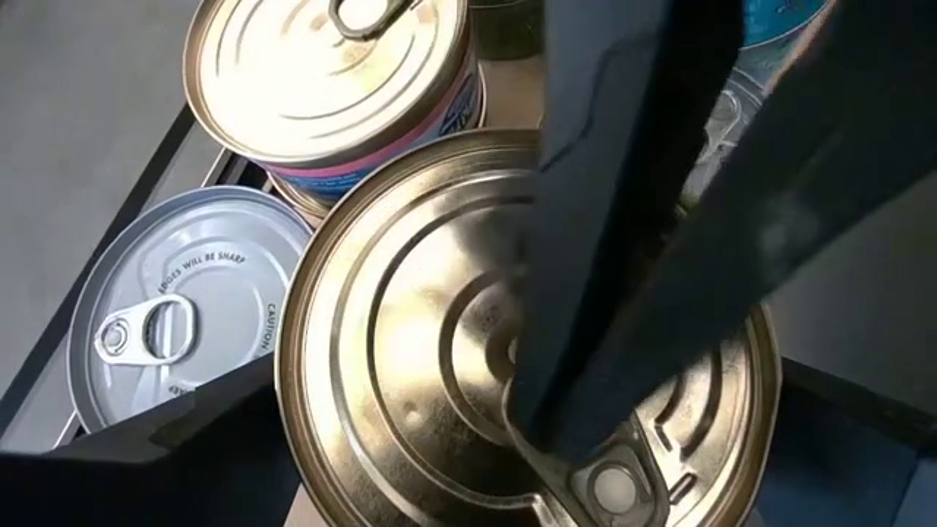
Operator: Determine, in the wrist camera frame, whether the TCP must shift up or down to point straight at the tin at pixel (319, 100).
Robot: Head up to aim at the tin at pixel (319, 100).
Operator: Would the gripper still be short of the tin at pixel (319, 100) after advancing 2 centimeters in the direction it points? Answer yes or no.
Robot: Yes.
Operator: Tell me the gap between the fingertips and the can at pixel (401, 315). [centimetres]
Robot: About 4.1 centimeters straight-line.
